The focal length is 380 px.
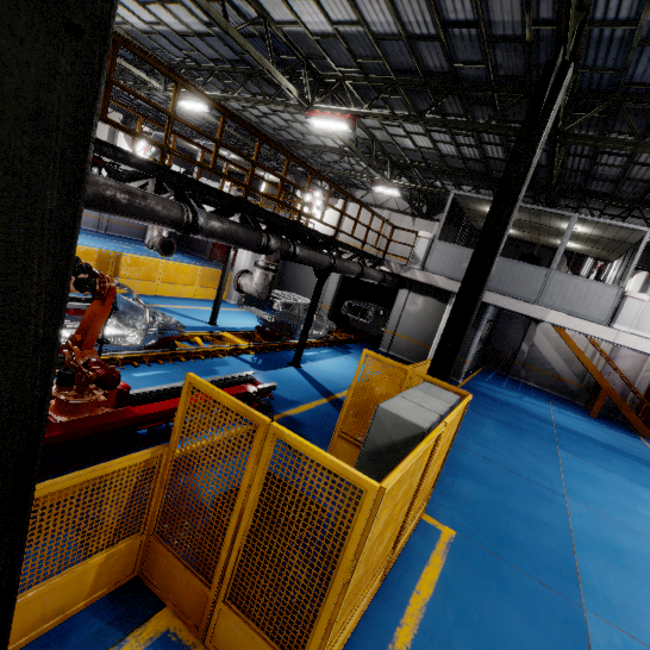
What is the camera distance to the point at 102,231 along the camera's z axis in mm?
31162

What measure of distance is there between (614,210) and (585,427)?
9.50m

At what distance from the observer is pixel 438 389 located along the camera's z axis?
19.2 feet

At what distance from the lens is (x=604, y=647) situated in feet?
15.4

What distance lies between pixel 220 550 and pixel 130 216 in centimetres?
468

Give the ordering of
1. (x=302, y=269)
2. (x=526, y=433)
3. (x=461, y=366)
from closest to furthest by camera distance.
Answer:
(x=526, y=433), (x=461, y=366), (x=302, y=269)

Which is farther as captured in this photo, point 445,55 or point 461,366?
point 461,366

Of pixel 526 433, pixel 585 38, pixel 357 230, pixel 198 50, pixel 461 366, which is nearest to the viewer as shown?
pixel 585 38

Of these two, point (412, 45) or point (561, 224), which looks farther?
point (561, 224)

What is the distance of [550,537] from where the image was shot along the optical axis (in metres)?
6.85

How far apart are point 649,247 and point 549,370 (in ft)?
26.8

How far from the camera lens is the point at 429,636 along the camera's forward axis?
13.5 feet

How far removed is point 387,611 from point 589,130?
12942mm

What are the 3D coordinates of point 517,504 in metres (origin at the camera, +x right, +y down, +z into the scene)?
(4.00, 3.74, 7.71)

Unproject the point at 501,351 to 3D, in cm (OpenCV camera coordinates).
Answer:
(1124, 175, 2394)

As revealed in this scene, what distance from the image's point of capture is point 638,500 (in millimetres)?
9955

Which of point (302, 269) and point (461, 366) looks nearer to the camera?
point (461, 366)

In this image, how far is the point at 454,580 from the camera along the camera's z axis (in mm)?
5055

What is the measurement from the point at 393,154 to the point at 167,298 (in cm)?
1239

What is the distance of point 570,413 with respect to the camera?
60.4 feet

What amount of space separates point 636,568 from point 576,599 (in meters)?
2.38

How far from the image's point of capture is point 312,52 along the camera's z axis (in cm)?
1178

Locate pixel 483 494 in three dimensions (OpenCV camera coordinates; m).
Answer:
(3.29, 3.52, 7.68)
